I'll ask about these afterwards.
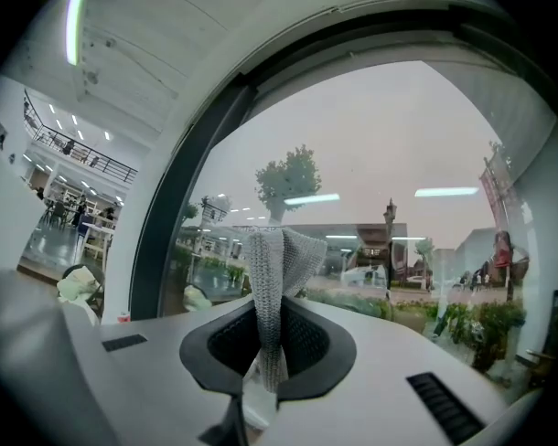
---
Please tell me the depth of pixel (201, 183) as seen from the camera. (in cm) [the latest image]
62.0

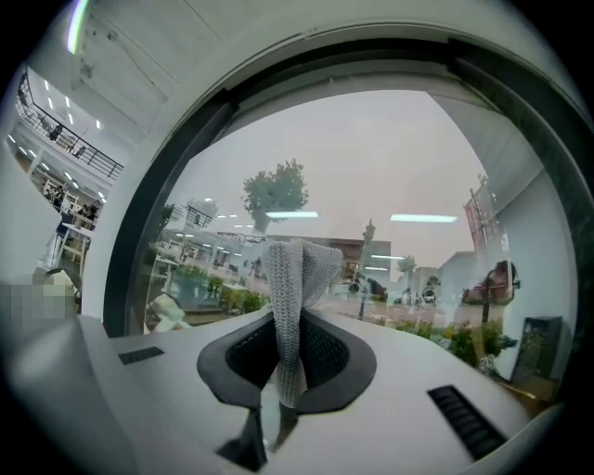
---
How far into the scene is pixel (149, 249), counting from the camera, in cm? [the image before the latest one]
43.5

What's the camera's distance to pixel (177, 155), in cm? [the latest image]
60.3

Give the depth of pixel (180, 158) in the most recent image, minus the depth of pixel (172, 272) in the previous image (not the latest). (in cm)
12.9

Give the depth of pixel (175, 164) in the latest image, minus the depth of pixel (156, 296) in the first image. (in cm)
17.4

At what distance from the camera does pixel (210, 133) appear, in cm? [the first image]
65.1

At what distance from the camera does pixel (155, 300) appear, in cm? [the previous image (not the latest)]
42.4

